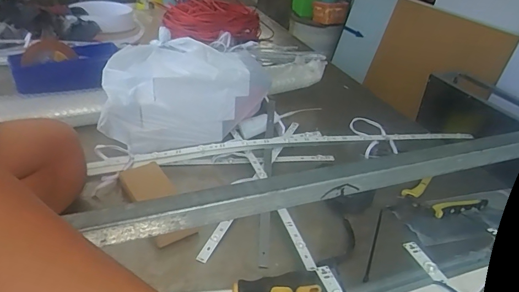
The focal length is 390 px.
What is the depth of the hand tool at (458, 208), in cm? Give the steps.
Edges: (433, 212), (487, 200)
Physical span across the line of sight: about 8.5 cm
Apparent span = sqrt((487 - 433)^2 + (212 - 200)^2) = 55 px
Depth = focal length * physical span / apparent span = 390 * 8.5 / 55 = 60.3 cm
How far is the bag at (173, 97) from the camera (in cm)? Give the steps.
Edges: (101, 83), (271, 83)
Physical span across the line of sight: about 31.4 cm
Apparent span = 271 - 101 = 170 px
Depth = focal length * physical span / apparent span = 390 * 31.4 / 170 = 72.0 cm
